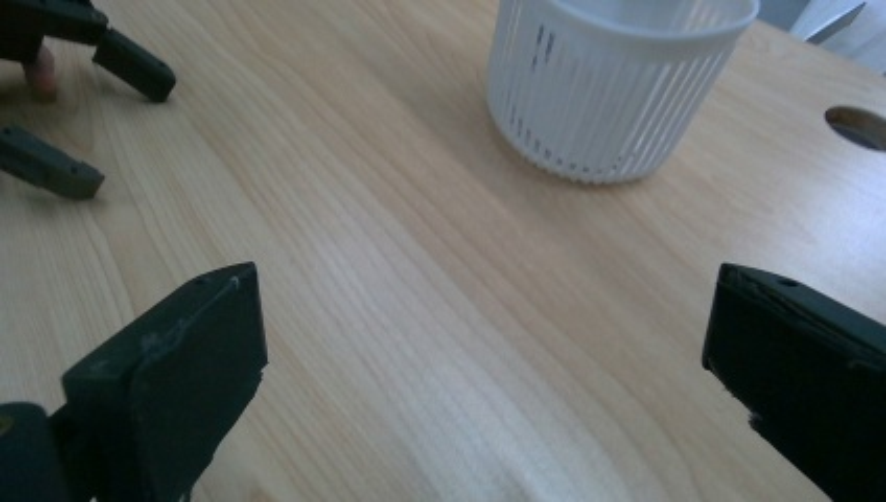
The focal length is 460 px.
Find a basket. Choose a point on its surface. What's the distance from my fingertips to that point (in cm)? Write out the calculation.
Where the fingertips would meet: at (478, 277), depth ≈ 11.2 cm
Basket: at (615, 95), depth ≈ 20.1 cm
Ahead = object depth - fingertip depth = 20.1 - 11.2 = 8.9 cm
Right of the fingertips ≈ 6.8 cm
Down from the fingertips ≈ -7.5 cm
Straight-line distance = √(ahead² + right² + down²) = √(8.9² + 6.8² + (-7.5)²) = 13.5 cm
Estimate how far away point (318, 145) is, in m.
0.264
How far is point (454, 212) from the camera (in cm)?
23.7
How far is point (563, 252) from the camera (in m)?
0.225
